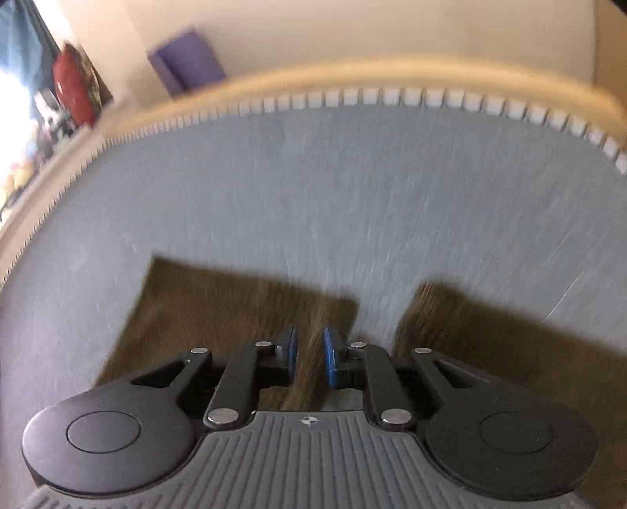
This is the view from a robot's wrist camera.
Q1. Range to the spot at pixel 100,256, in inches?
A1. Maybe 17.7 in.

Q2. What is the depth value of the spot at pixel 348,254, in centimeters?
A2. About 27.7 cm.

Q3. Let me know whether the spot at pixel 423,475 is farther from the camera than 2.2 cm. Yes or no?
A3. yes

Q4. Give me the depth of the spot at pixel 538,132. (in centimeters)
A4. About 29.1 cm from the camera.

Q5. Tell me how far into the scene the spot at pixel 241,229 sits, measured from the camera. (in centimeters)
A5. The spot at pixel 241,229 sits about 34.9 cm away.

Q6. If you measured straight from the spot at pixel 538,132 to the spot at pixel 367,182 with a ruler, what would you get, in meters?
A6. About 0.270 m apart.

